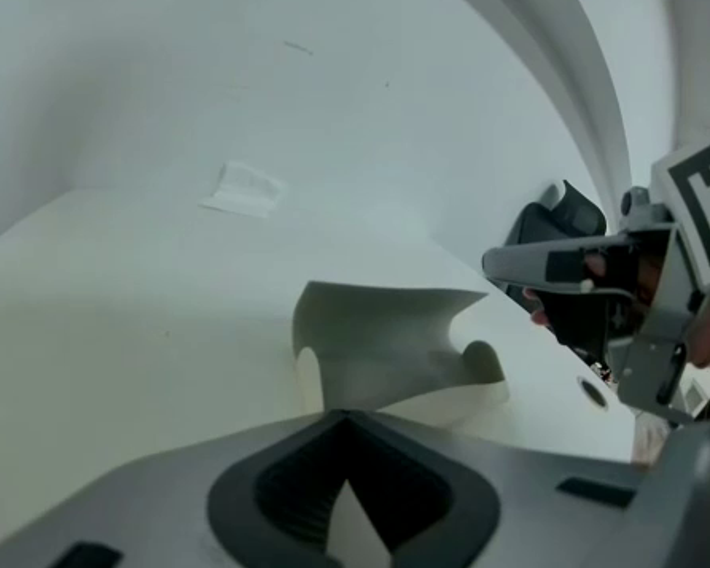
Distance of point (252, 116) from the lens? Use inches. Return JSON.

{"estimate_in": 13.0}

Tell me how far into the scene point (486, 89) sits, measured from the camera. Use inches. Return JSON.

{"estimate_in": 17.6}

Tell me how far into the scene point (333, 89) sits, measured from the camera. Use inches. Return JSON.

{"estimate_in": 13.9}

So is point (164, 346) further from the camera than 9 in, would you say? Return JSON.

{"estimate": false}

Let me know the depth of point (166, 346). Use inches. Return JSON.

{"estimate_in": 4.9}

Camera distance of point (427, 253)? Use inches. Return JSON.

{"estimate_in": 19.3}

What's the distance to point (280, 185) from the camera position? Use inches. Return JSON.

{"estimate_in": 16.3}

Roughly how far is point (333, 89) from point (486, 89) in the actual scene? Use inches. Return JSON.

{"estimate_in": 15.1}

